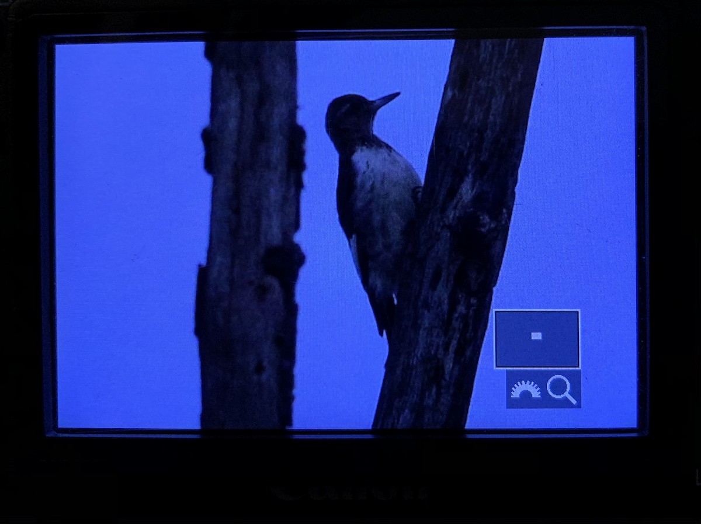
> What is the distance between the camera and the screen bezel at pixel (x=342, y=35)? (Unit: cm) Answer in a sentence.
The screen bezel at pixel (x=342, y=35) is at a depth of 10.8 centimeters.
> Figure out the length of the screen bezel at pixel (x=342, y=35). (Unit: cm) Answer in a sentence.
The estimate for the length of the screen bezel at pixel (x=342, y=35) is 6.7 centimeters.
